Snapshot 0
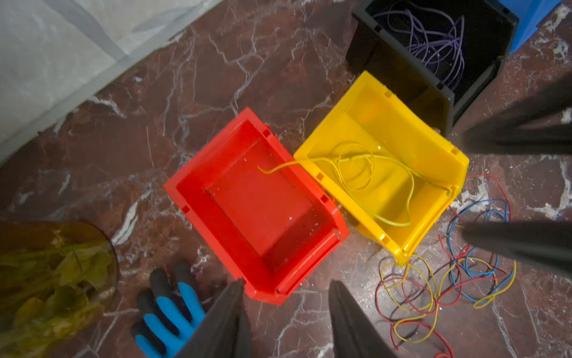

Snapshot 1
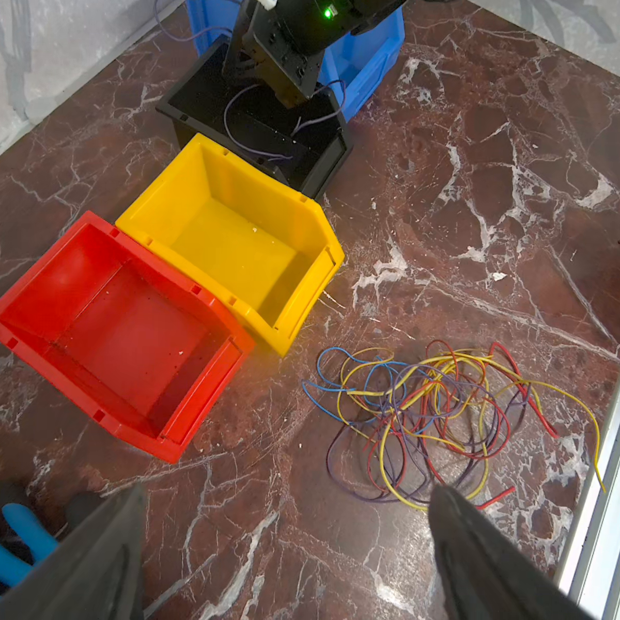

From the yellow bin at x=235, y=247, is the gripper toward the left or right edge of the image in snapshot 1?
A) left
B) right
B)
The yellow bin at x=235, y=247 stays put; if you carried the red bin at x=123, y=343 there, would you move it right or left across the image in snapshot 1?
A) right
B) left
A)
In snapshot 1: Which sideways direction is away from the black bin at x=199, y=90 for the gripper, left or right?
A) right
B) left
A)
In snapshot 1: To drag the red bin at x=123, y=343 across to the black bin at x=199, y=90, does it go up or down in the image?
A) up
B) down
A)
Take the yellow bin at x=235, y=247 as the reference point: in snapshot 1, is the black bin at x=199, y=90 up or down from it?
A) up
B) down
A)
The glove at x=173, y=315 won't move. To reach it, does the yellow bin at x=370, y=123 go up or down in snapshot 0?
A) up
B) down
B)
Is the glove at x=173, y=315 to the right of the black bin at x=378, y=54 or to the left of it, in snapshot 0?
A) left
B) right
A)
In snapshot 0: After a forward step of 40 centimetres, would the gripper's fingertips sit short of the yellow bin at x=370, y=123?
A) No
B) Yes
A)
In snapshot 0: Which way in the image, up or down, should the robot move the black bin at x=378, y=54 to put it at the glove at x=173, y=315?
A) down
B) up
A)
